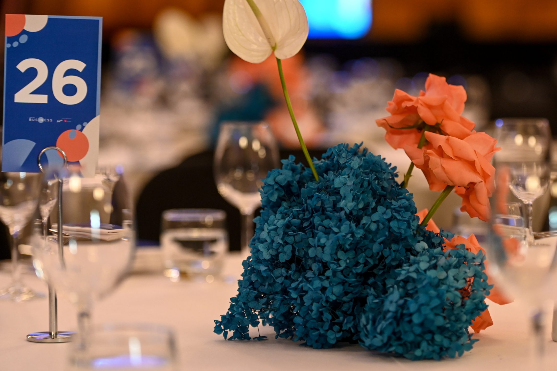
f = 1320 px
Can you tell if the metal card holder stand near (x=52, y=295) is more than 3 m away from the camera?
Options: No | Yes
No
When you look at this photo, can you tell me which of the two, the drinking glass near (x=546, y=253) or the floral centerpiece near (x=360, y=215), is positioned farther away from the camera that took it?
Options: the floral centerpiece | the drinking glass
the floral centerpiece
